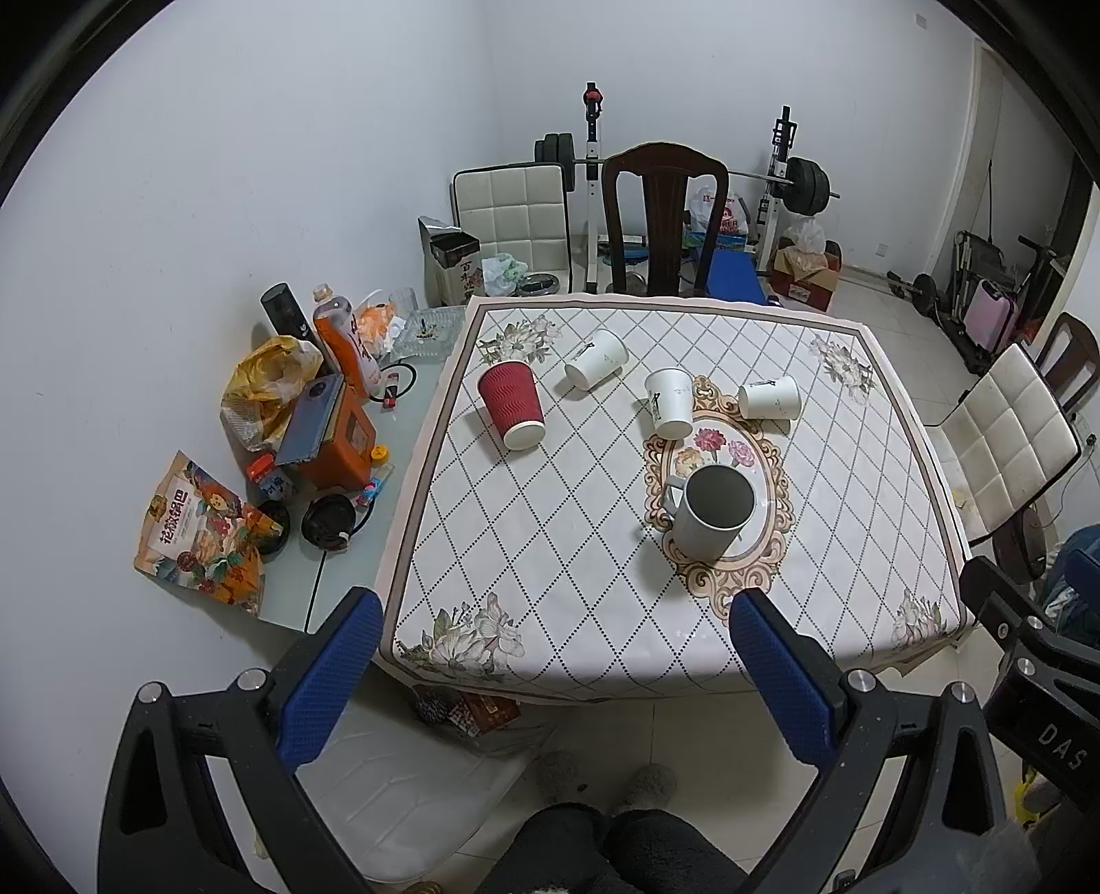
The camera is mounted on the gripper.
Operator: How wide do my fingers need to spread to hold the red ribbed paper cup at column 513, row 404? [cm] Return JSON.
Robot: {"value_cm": 7.5}
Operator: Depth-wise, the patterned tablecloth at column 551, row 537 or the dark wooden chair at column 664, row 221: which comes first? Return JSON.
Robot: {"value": "patterned tablecloth"}
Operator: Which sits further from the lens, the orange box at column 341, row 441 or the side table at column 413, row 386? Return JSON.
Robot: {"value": "side table"}
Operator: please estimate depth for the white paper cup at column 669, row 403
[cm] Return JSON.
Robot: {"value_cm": 58.5}
